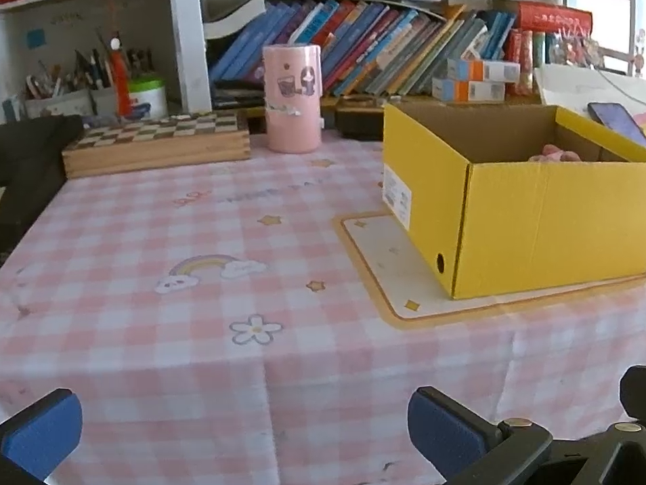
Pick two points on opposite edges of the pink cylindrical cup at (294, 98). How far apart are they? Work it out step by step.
Actual size ~ 8.5 cm
Endpoints: (264, 100), (321, 97)
Size in pixels = sqrt((321 - 264)**2 + (100 - 97)**2) = 57 px
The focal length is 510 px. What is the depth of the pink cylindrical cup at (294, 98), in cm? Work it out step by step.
Depth = focal length * actual size / size in pixels = 510 * 8.5 / 57 = 76.1 cm
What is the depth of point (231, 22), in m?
0.816
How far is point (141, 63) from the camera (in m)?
1.000
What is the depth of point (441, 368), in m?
0.368
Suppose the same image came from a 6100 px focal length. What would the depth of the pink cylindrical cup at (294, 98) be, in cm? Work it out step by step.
Depth = focal length * actual size / size in pixels = 6100 * 8.5 / 57 = 909.6 cm
